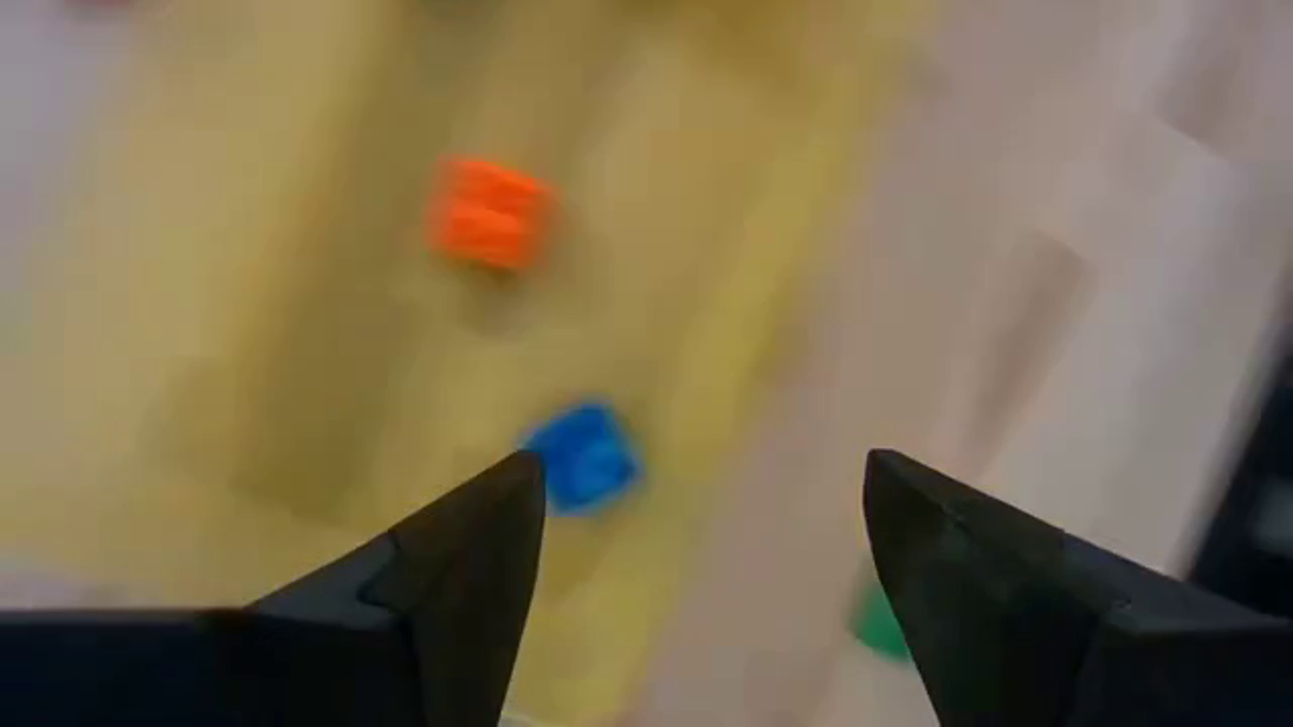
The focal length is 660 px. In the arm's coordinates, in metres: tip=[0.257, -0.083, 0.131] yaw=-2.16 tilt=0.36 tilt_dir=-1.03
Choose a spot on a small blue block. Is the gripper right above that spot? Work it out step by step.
Small blue block: at (580, 443)
Going straight down, the gripper lands at: (618, 410)
Error right in the image ≈ -0.016 m
Error up in the image ≈ -0.009 m
Image right, in the arm's axes = (cos(yaw), sin(yaw)) = (cos(-2.16), sin(-2.16)) = (-0.556, -0.831)
Image up, in the arm's axes = (-sin(yaw), cos(yaw)) = (0.831, -0.556)
Move = error right * image right + error up * image up = -0.016 * (-0.556, -0.831) + (-0.009) * (0.831, -0.556) = (0.001, 0.018) m
Goal = tip + move = (0.257, -0.083) + (0.001, 0.018) = (0.258, -0.065) m
Distance to move = sqrt(0.001^2 + 0.018^2) = 0.018 m
Lined up (within 0.02 m)? 0.018 < 0.02, so yes
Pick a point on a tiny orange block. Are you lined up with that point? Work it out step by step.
Tiny orange block: at (487, 219)
Going straight down, the gripper lands at: (618, 410)
Error right in the image ≈ -0.046 m
Error up in the image ≈ 0.068 m
Image right, in the arm's axes = (cos(yaw), sin(yaw)) = (cos(-2.16), sin(-2.16)) = (-0.556, -0.831)
Image up, in the arm's axes = (-sin(yaw), cos(yaw)) = (0.831, -0.556)
Move = error right * image right + error up * image up = -0.046 * (-0.556, -0.831) + 0.068 * (0.831, -0.556) = (0.082, 0.000) m
Goal = tip + move = (0.257, -0.083) + (0.082, 0.000) = (0.339, -0.083) m
Distance to move = sqrt(0.082^2 + 0.000^2) = 0.082 m
Lined up (within 0.02 m)? 0.082 >= 0.02, so no
